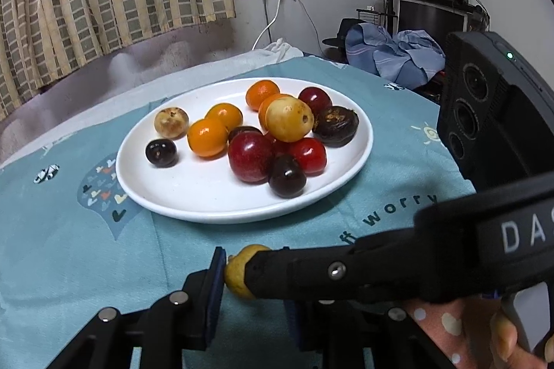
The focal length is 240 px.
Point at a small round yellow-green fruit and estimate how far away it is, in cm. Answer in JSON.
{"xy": [235, 269], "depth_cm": 10.7}
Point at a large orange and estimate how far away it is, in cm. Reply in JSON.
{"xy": [263, 88], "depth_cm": 27.3}
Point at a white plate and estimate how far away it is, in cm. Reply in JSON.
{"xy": [198, 190], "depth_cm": 20.1}
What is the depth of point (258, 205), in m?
0.18
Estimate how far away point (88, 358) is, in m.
0.05
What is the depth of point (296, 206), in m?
0.14
